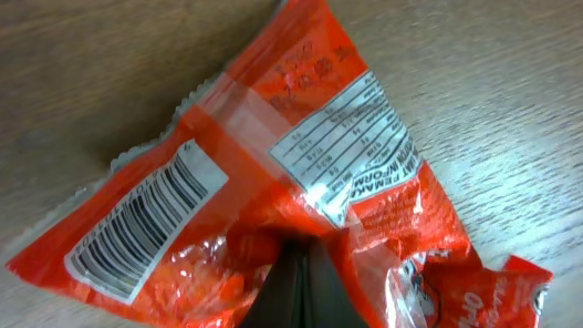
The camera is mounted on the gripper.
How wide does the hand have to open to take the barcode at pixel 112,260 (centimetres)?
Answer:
Approx. 1.7 centimetres.
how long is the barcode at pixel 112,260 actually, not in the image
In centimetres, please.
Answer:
Approx. 4.3 centimetres.
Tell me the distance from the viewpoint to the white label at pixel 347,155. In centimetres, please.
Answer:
Approx. 9.6 centimetres.
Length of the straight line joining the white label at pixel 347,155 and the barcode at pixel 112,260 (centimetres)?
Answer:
Approx. 6.6 centimetres.
